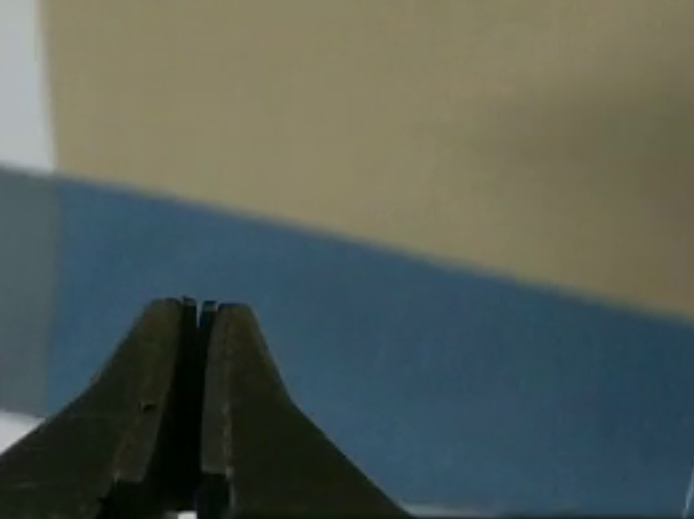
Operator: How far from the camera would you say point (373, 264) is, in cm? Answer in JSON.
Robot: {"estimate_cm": 24.2}
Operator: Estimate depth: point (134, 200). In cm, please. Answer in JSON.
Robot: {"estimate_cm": 26.1}
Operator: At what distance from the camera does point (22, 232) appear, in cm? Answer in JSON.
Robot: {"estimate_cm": 28.0}
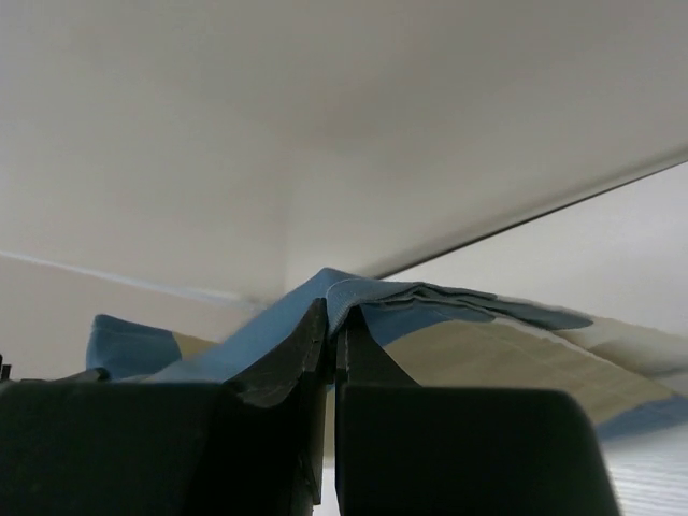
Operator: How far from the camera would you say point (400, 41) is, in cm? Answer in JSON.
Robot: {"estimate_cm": 30.1}
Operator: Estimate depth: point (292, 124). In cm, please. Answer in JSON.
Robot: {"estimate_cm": 38.4}
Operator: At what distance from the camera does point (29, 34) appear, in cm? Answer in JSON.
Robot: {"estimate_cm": 29.8}
